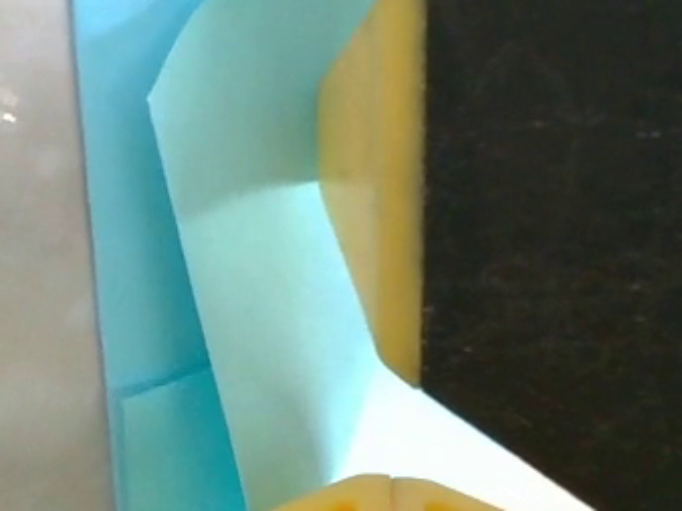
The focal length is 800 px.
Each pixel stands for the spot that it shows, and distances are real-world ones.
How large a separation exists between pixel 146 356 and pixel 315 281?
0.025m

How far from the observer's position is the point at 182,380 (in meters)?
0.101

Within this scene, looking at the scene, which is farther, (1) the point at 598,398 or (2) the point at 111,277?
(2) the point at 111,277

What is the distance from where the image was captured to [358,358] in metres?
0.118

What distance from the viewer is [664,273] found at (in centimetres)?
5.0

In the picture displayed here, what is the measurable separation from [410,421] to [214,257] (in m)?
0.046

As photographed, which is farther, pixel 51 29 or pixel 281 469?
pixel 281 469

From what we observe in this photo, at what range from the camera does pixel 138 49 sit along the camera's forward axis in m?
0.091

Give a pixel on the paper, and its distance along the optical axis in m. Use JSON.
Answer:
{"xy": [138, 39], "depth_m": 0.091}

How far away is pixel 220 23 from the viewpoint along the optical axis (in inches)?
3.78

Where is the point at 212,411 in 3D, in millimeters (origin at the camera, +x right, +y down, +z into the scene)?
(-16, 20, 105)

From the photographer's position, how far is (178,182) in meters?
0.096

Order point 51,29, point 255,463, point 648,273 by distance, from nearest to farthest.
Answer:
1. point 648,273
2. point 51,29
3. point 255,463

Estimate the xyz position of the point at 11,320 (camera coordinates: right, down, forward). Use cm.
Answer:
(-3.5, 0.7, 8.7)

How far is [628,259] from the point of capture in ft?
0.171

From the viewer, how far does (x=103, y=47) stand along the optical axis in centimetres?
8.9
